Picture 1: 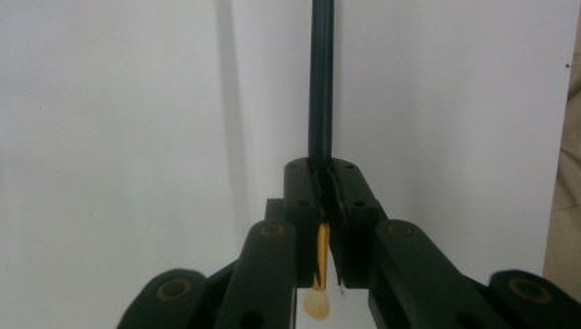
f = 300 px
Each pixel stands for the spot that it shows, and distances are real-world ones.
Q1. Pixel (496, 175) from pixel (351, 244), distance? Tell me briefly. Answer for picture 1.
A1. The distance from pixel (496, 175) to pixel (351, 244) is 132mm.

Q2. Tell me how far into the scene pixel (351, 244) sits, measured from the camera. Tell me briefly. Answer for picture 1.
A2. Pixel (351, 244) is at a depth of 76mm.

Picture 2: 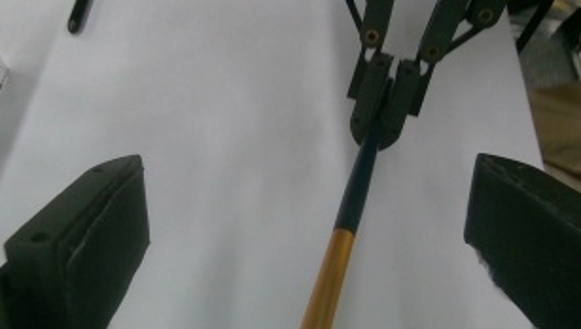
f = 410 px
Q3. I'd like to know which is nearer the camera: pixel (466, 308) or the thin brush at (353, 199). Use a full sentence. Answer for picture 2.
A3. Looking at pixel (466, 308) and the thin brush at (353, 199), the camera sits closer to the thin brush at (353, 199).

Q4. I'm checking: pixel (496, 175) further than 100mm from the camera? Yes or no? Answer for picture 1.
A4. Yes.

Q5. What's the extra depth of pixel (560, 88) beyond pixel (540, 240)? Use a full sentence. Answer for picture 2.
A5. From the camera, pixel (560, 88) is more distant than pixel (540, 240) by 430mm.

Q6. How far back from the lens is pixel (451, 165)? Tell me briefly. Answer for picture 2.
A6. Pixel (451, 165) lies at roughly 245mm from the camera.

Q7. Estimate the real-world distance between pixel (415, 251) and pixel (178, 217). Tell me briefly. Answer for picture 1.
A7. The distance from pixel (415, 251) to pixel (178, 217) is 124mm.

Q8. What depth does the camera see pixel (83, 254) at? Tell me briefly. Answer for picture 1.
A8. The range from the camera to pixel (83, 254) is 153mm.

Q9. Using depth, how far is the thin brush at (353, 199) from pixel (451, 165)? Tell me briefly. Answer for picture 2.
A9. The thin brush at (353, 199) and pixel (451, 165) are 126mm apart.

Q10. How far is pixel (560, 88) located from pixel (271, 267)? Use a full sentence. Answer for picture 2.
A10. A straight line from pixel (560, 88) to pixel (271, 267) would be 478mm long.

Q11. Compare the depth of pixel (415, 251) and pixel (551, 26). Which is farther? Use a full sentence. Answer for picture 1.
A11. Comparing pixel (415, 251) with pixel (551, 26), the object at greater depth is pixel (551, 26).

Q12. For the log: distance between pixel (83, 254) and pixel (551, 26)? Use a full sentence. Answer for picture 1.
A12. The vector from pixel (83, 254) to pixel (551, 26) has a length of 271mm.

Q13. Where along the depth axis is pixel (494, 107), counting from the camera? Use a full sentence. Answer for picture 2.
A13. Judging by eye, pixel (494, 107) is 272mm from the camera.

